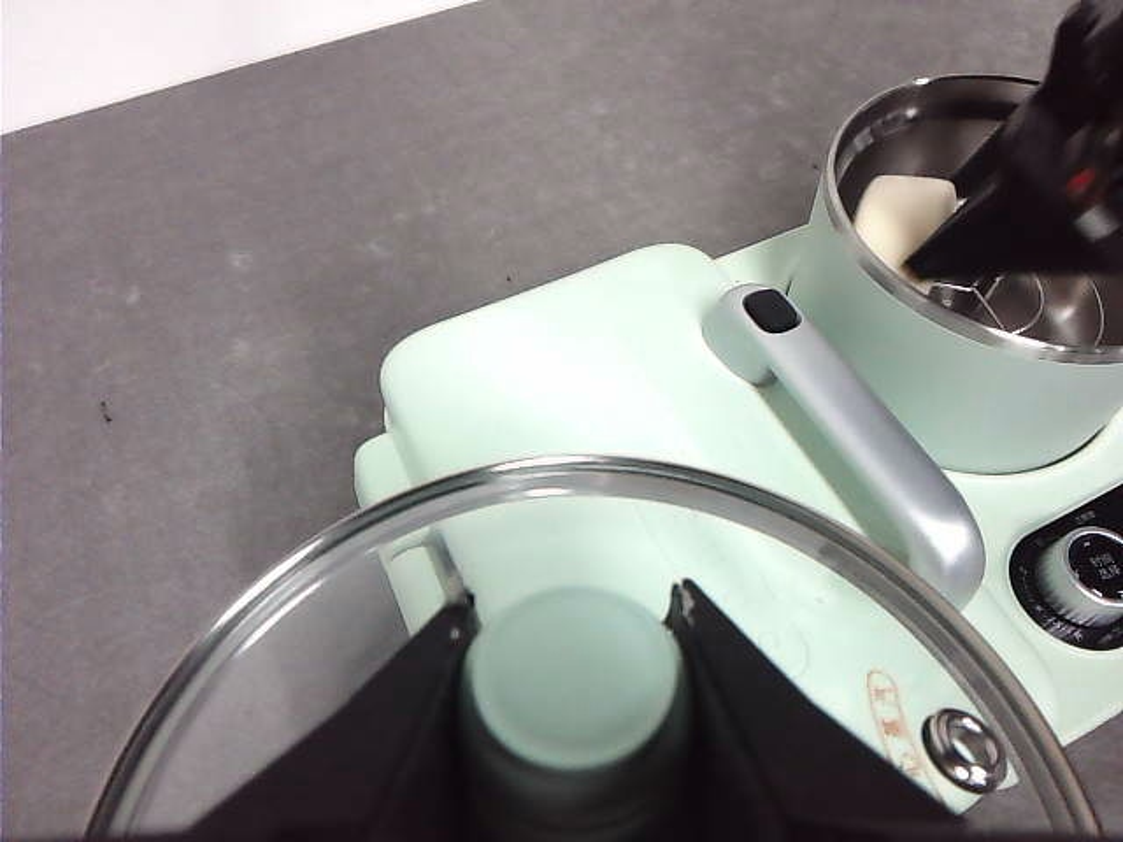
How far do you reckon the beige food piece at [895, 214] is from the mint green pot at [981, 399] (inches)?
roughly 3.3 inches

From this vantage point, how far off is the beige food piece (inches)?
roughly 13.0 inches

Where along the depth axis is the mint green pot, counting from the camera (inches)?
roughly 11.9 inches

